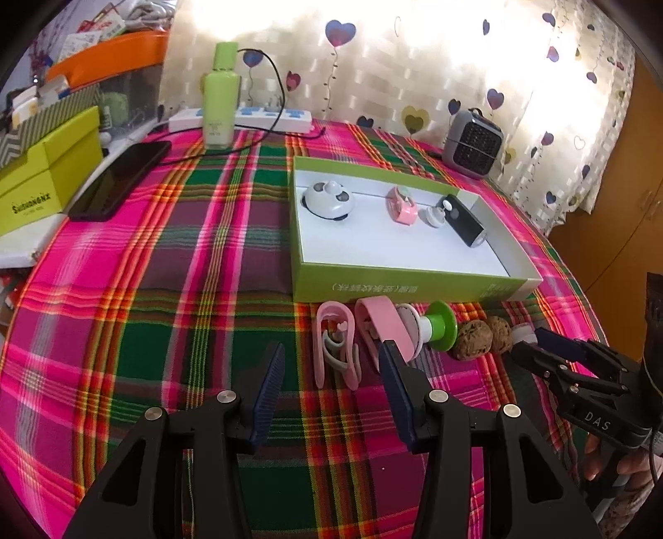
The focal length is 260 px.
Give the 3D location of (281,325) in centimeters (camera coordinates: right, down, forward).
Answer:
(-2.9, 2.6, 14.8)

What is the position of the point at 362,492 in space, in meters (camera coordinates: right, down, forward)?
(0.016, 0.104, 0.094)

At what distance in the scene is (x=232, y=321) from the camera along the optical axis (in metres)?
0.142

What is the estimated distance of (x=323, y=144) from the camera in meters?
0.345

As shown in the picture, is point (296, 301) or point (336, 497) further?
point (296, 301)

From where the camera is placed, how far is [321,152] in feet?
1.044

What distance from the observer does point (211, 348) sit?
0.422 feet

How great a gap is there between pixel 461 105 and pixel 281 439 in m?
0.720

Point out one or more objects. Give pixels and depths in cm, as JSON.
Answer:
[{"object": "pink clip", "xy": [336, 345], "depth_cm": 13.3}]

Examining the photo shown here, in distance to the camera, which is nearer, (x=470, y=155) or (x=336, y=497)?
(x=336, y=497)

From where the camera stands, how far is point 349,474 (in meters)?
0.100

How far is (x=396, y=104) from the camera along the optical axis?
480mm

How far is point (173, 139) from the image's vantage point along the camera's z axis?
0.982ft

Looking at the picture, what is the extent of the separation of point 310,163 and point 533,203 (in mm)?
951

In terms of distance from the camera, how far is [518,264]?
223 mm

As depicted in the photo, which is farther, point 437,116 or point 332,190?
point 437,116

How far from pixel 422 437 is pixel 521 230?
0.431 metres

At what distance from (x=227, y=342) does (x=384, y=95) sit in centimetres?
58.5
